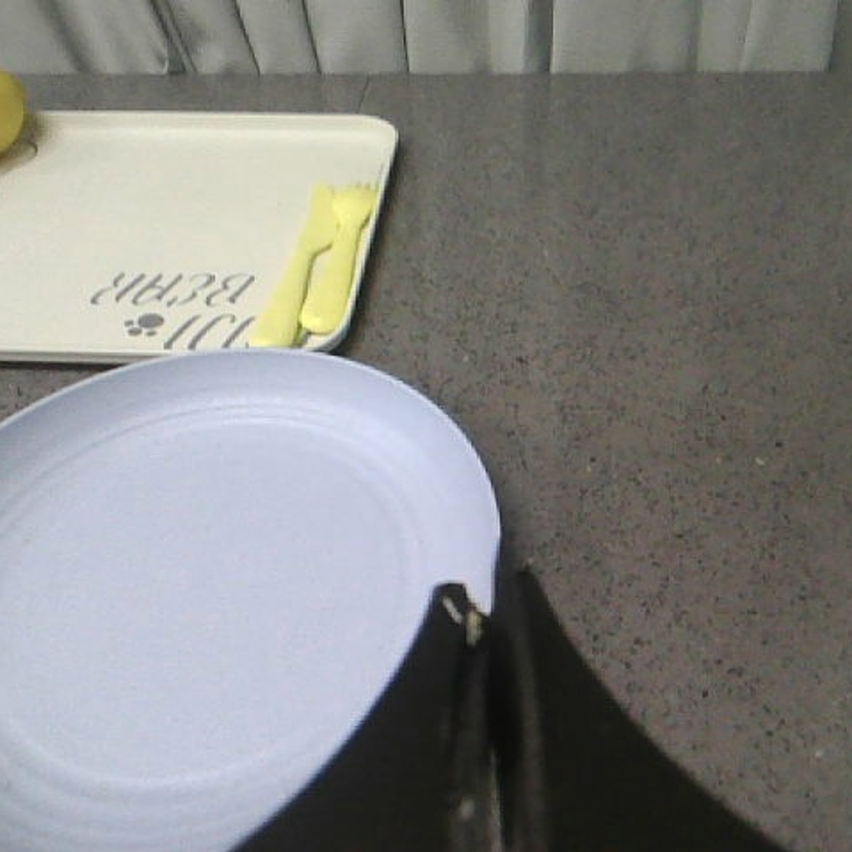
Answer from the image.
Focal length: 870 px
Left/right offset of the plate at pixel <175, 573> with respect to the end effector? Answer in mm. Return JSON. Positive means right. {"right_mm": -120}
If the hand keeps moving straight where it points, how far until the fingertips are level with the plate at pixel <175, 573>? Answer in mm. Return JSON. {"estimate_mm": 199}
